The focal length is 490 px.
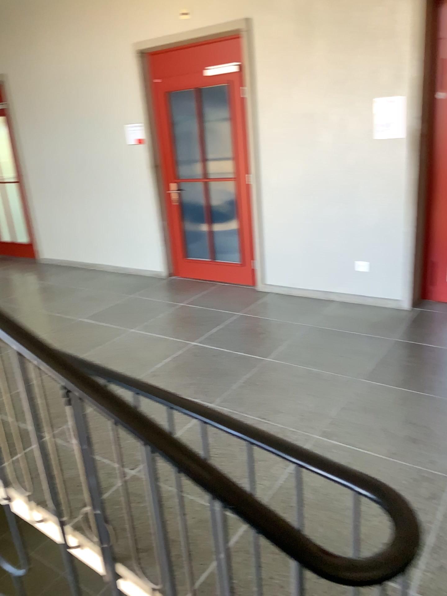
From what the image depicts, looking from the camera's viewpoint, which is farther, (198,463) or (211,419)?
(211,419)

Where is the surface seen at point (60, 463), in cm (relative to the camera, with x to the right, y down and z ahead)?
(-79, 84, 241)

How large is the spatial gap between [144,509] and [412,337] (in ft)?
7.80

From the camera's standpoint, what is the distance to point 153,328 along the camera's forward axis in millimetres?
4238

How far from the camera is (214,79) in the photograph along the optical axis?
4691 millimetres

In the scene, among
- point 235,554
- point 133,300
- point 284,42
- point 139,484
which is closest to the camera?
point 235,554

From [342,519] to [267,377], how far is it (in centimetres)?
130

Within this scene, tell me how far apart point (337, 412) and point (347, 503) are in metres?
0.74

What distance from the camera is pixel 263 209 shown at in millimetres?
4766

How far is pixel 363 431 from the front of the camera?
8.63 ft

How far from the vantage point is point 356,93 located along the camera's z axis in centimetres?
395

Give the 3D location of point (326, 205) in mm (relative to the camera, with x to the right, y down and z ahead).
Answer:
(921, -771, 4395)

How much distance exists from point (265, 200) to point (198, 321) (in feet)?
4.46

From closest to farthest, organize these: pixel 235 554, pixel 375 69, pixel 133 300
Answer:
1. pixel 235 554
2. pixel 375 69
3. pixel 133 300

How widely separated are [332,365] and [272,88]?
2.50 meters

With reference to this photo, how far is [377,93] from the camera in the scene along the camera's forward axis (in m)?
3.86

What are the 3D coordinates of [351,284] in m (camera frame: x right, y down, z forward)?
(1.17, -0.07, 4.48)

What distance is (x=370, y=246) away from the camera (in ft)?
14.0

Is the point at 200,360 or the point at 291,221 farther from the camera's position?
the point at 291,221

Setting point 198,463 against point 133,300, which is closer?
point 198,463

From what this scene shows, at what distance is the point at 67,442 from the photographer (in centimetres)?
257

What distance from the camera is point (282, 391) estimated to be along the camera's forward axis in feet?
10.2

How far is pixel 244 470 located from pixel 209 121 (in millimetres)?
3646
